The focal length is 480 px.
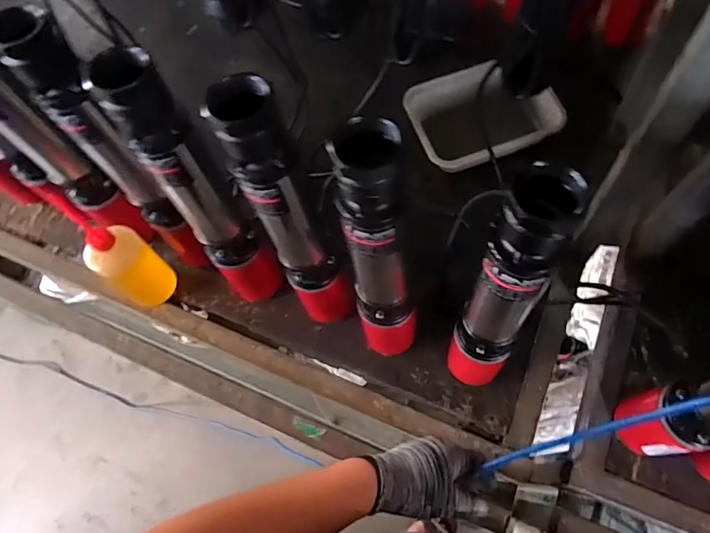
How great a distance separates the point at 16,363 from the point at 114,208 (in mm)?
1212

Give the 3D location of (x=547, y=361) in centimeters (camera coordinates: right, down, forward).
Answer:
(28.7, 14.0, 69.0)

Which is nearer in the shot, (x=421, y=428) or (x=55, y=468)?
(x=421, y=428)

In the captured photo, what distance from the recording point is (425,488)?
0.49 metres

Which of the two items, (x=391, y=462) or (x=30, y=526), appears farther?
(x=30, y=526)

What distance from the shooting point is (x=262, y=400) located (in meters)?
0.74

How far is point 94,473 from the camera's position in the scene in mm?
1484

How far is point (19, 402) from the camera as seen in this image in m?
1.58

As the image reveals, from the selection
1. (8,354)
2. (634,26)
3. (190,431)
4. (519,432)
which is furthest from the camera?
(8,354)

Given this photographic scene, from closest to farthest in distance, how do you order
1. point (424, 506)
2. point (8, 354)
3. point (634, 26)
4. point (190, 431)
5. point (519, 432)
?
1. point (424, 506)
2. point (519, 432)
3. point (634, 26)
4. point (190, 431)
5. point (8, 354)

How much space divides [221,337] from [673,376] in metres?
0.69

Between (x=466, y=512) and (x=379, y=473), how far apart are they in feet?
0.33

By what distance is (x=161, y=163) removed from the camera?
486 millimetres

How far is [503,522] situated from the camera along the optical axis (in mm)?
630

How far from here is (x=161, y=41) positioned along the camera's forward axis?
3.616ft

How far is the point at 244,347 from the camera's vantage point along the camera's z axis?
0.77 metres

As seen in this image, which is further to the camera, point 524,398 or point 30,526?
point 30,526

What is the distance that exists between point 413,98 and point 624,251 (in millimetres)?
450

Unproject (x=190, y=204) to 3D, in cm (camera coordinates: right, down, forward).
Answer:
(-18.6, -7.1, 56.3)

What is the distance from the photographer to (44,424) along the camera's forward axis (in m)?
1.54

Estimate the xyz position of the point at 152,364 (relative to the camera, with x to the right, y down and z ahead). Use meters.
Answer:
(-0.317, 0.155, 0.781)

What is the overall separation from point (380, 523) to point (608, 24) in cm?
131.1

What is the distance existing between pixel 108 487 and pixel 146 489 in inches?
5.04
